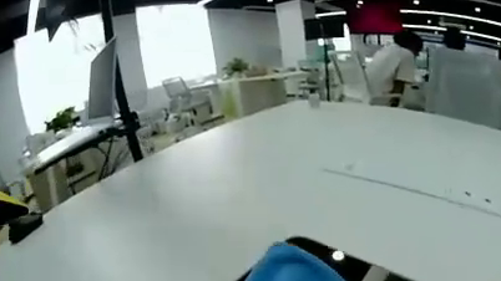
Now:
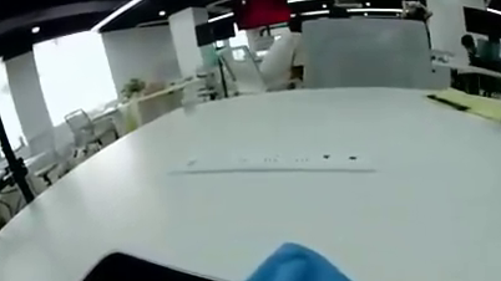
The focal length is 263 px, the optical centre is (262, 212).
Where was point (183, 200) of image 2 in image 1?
[351, 199]
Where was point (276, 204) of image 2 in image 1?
[434, 223]
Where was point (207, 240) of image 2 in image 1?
[386, 241]
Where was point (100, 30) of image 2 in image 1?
[206, 5]
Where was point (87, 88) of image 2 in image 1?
[187, 59]
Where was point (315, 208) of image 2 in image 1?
[463, 234]
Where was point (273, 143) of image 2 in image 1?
[416, 165]
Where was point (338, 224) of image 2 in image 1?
[480, 251]
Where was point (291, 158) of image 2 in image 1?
[435, 184]
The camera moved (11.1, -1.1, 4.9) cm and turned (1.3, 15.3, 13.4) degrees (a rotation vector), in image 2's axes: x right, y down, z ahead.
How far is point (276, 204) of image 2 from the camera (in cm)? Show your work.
In image 1: (434, 223)
Lens distortion: too large to triangulate
Depth ≈ 25.4 cm
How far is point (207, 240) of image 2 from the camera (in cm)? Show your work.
In image 1: (386, 241)
Lens distortion: too large to triangulate
Depth ≈ 22.6 cm
